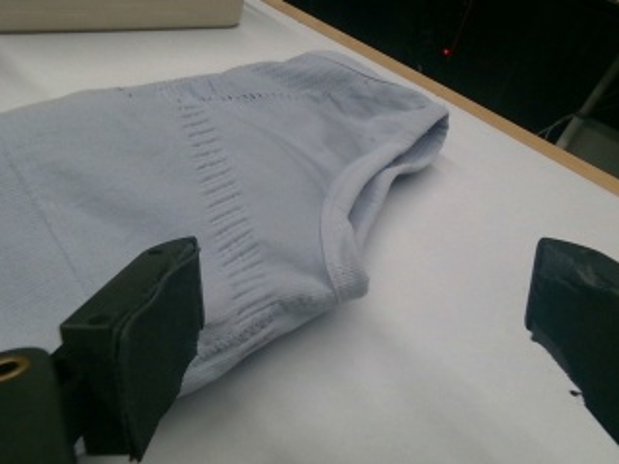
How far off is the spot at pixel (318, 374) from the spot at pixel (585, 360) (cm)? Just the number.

10.2

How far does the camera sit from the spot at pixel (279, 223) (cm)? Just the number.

16.5

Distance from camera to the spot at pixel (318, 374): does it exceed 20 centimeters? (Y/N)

N

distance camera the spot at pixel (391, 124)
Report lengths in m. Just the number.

0.277

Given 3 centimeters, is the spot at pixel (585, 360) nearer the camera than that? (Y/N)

N

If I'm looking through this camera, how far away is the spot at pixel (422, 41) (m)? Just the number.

1.722

